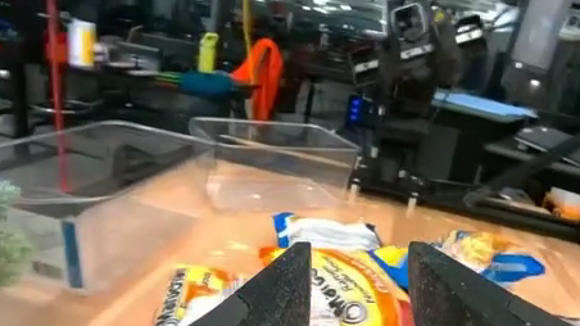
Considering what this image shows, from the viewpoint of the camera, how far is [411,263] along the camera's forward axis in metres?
0.097

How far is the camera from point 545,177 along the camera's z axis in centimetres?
87.3

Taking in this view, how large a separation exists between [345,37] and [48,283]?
332.8cm

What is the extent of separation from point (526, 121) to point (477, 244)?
1.059m

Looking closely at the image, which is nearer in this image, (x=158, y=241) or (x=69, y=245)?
(x=69, y=245)

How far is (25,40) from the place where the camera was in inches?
84.63

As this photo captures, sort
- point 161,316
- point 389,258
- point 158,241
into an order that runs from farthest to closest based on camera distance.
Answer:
point 158,241 → point 389,258 → point 161,316

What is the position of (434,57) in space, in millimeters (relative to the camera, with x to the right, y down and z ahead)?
(198, -144, 562)

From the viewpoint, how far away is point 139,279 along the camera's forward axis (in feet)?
1.357

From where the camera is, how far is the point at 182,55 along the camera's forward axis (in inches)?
94.89

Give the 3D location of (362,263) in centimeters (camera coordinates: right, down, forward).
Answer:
(6.4, 8.9, 36.0)

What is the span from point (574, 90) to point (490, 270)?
3.655m

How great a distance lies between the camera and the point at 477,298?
2.73 inches

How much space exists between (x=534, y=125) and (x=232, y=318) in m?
1.455

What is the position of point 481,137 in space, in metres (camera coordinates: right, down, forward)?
(0.531, -0.069, 1.117)

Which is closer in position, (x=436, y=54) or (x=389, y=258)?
(x=389, y=258)

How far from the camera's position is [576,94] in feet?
10.672

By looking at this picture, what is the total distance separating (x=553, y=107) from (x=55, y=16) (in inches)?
139.68

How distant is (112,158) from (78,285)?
29.7 centimetres

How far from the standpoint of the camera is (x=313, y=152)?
618mm

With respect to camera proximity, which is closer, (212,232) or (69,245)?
(69,245)

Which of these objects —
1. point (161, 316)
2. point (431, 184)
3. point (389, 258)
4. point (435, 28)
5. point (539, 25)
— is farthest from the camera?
point (539, 25)

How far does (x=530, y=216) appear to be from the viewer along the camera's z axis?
72.5 centimetres
